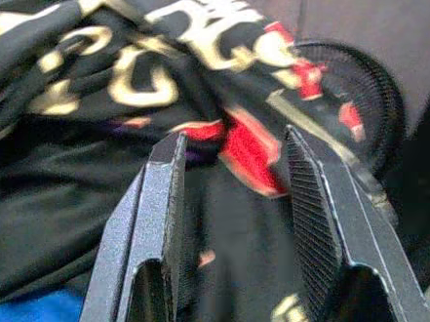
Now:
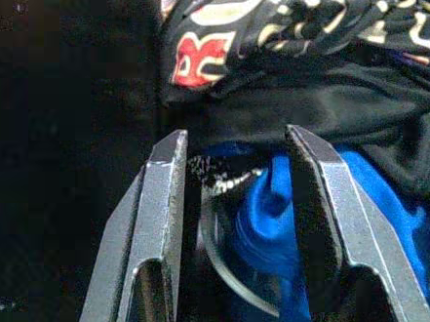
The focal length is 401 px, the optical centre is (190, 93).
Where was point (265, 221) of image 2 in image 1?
out of view
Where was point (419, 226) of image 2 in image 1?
out of view
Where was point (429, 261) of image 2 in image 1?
out of view
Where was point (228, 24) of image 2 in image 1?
out of view
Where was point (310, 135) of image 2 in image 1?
on the gripper
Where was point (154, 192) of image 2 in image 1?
on the gripper
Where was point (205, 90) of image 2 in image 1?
out of view
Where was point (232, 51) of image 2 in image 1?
out of view
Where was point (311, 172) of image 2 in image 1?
on the gripper
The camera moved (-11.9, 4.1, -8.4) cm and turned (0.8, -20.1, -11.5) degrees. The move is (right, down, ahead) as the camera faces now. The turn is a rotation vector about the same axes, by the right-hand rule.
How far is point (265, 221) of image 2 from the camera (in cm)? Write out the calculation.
In image 1: out of view, so can't triangulate
Depth ~ 26.0 cm
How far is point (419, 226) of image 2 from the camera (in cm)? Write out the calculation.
In image 1: out of view, so can't triangulate
Depth ~ 24.2 cm
